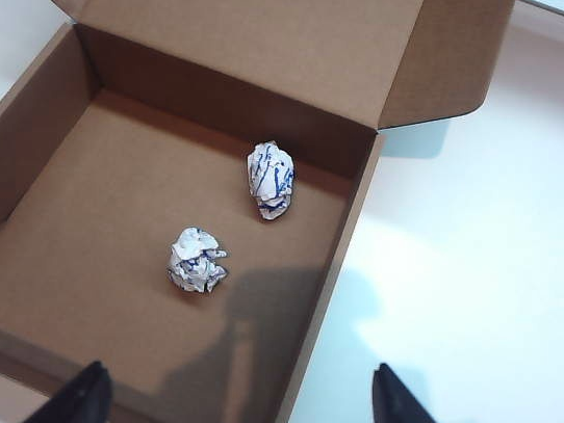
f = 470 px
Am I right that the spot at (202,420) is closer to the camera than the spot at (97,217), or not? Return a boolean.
True
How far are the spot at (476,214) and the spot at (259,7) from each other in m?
0.195
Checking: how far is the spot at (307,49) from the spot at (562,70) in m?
0.226
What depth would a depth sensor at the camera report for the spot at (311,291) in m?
0.291
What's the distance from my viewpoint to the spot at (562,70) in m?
0.370
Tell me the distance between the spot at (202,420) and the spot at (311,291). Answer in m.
0.093
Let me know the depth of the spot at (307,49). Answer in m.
0.281
